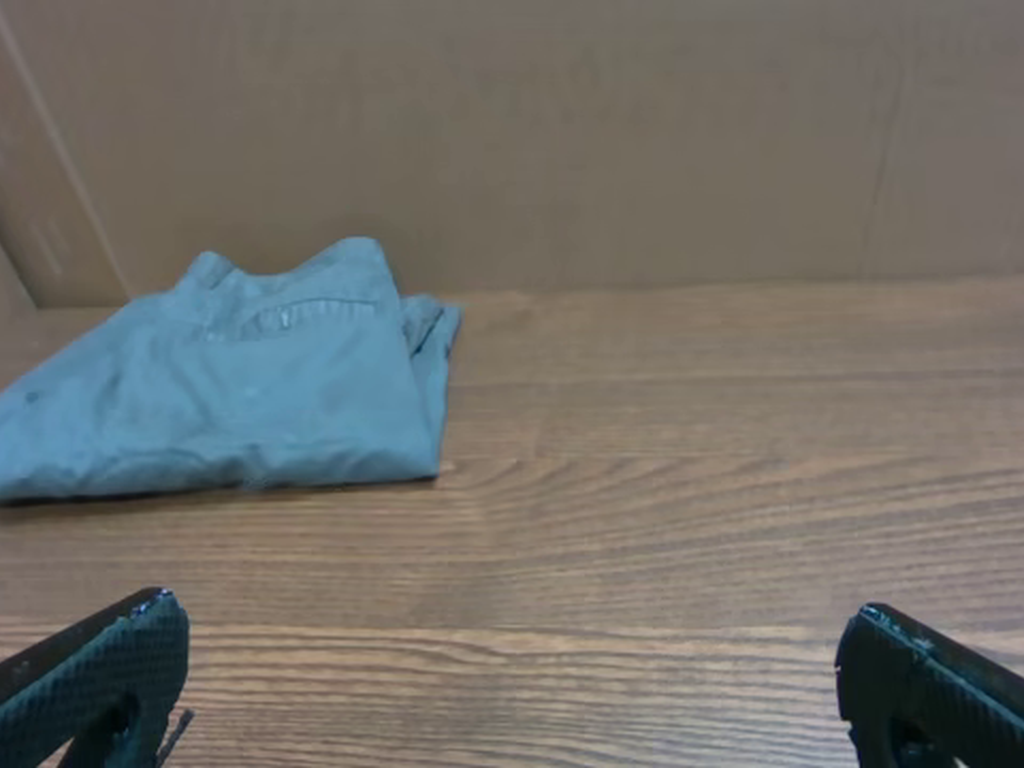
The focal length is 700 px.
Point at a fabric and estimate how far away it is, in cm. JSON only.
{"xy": [257, 380], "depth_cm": 43.9}
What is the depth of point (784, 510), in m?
0.351
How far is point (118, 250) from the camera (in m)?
0.625
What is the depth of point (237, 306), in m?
0.536
